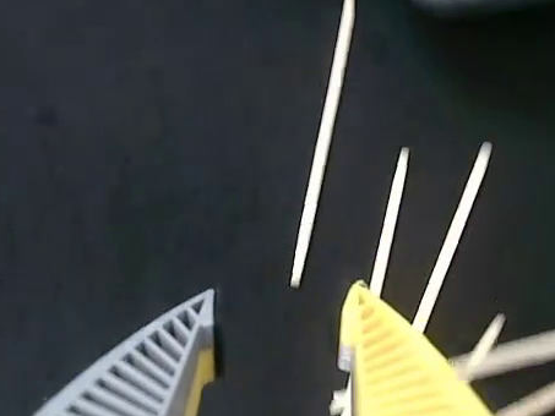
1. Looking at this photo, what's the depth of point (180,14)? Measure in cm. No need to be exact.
34 centimeters
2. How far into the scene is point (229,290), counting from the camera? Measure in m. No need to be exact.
0.27 meters
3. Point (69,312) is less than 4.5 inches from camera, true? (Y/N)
N
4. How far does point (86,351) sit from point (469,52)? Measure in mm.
261 millimeters
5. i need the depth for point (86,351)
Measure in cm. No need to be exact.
26 centimeters
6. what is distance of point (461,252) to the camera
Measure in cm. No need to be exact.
27 centimeters
